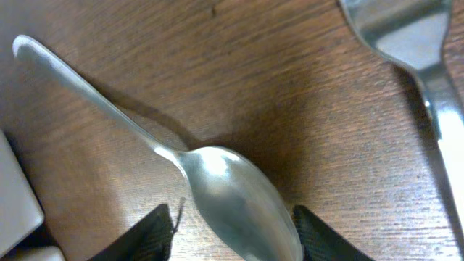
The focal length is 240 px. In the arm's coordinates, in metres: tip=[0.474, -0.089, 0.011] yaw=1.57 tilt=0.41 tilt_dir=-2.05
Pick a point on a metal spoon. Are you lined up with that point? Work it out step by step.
Metal spoon: pixel (241, 206)
Going straight down, the gripper lands at: (237, 203)
Offset right in the image ~ 0.001 m
Offset up in the image ~ -0.001 m
Image right, in the arm's axes = (cos(yaw), sin(yaw)) = (cos(1.57), sin(1.57)) = (0.001, 1.000)
Image up, in the arm's axes = (-sin(yaw), cos(yaw)) = (-1.000, 0.001)
Move = offset right * image right + offset up * image up = 0.001 * (0.001, 1.000) + (-0.001) * (-1.000, 0.001) = (0.001, 0.001) m
Goal = tip + move = (0.474, -0.089) + (0.001, 0.001) = (0.475, -0.088) m
Distance to move = sqrt(0.001**2 + 0.001**2) = 0.001 m
Lined up (within 0.02 m)? 0.001 < 0.02, so yes
